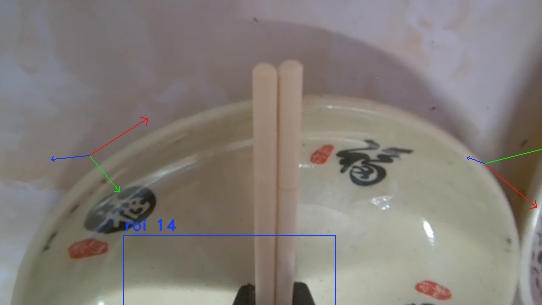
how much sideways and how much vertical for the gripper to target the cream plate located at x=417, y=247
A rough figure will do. Jog 5 cm to the right and 1 cm up.
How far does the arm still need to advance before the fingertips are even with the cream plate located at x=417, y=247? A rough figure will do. Estimated 1 cm.
